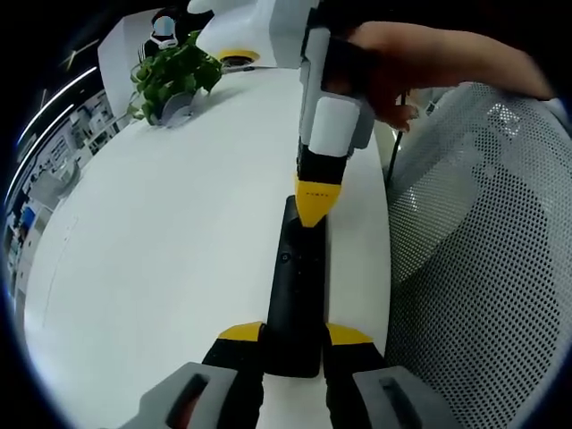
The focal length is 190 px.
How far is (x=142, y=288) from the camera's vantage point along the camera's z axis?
0.441 feet

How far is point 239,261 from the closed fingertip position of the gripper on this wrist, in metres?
0.059

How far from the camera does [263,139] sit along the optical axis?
270mm

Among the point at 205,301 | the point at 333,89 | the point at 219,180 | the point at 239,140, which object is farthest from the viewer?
the point at 239,140

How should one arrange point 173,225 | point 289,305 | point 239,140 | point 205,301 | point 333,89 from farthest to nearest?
point 239,140 → point 173,225 → point 205,301 → point 289,305 → point 333,89

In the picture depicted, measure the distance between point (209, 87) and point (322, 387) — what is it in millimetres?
700

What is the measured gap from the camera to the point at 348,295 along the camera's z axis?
0.135 meters

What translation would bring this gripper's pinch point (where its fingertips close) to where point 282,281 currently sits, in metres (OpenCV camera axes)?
(-0.006, -0.016, 0.000)

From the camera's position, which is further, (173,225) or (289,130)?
(289,130)

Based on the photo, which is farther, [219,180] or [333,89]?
[219,180]

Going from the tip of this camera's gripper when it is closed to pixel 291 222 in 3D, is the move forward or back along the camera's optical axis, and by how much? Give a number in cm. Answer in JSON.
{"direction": "forward", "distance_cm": 3.2}

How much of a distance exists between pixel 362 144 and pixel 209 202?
16.7cm

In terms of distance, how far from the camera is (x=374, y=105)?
9.0cm

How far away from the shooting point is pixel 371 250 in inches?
6.15

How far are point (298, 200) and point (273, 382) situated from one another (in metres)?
0.127

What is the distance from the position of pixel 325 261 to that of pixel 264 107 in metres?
0.396

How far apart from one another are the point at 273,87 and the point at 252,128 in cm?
38.4

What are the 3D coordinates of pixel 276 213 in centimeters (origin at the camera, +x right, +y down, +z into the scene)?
(-1.9, -1.6, 18.3)

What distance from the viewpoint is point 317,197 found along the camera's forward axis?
0.392ft

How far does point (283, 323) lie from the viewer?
0.341 feet

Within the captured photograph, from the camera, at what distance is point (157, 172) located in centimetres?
24.4

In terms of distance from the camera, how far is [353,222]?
17.5cm

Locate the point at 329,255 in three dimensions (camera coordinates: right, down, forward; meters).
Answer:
(0.028, 0.021, 0.155)

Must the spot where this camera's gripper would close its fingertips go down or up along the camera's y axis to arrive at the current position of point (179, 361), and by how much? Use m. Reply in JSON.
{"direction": "down", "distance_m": 0.054}

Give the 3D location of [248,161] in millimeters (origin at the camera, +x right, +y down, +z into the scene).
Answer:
(-63, -92, 236)

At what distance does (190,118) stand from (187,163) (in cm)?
26.6

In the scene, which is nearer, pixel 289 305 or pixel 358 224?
pixel 289 305
